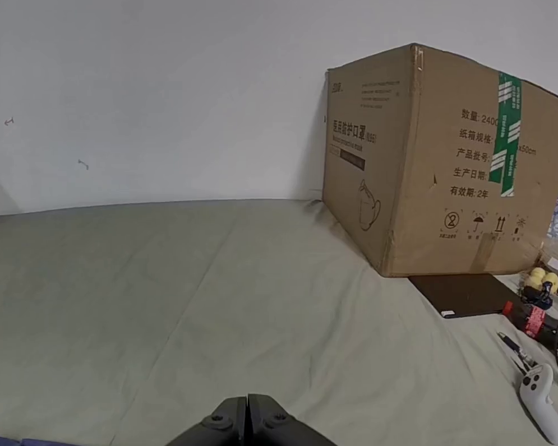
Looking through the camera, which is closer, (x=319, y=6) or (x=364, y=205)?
(x=364, y=205)

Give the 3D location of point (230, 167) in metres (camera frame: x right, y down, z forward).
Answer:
(-0.178, -0.209, 1.164)

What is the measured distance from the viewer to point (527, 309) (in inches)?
19.99

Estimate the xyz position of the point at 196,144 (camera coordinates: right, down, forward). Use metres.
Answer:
(-0.296, -0.289, 1.116)

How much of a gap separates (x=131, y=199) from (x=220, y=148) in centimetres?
39.5

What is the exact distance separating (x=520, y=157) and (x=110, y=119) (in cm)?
126.8

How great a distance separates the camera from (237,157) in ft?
3.79

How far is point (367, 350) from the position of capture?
0.46 metres

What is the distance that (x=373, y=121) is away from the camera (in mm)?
740

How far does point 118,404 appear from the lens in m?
0.33

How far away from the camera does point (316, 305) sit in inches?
22.32

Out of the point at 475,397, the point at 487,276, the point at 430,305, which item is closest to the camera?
the point at 475,397

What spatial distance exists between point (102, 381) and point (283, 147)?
0.99m

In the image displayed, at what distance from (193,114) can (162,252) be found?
0.57 meters

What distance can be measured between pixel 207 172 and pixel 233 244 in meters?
0.46

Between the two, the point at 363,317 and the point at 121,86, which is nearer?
the point at 363,317

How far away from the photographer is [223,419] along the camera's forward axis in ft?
0.26

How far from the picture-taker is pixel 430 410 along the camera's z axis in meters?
0.35

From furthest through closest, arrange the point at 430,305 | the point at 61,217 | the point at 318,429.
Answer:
the point at 61,217 > the point at 430,305 > the point at 318,429

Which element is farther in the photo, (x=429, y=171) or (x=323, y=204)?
(x=323, y=204)

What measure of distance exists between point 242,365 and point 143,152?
3.062 ft

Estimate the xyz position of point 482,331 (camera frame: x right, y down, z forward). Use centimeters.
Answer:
(38.7, 19.2, 50.1)

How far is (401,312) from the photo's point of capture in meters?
0.56
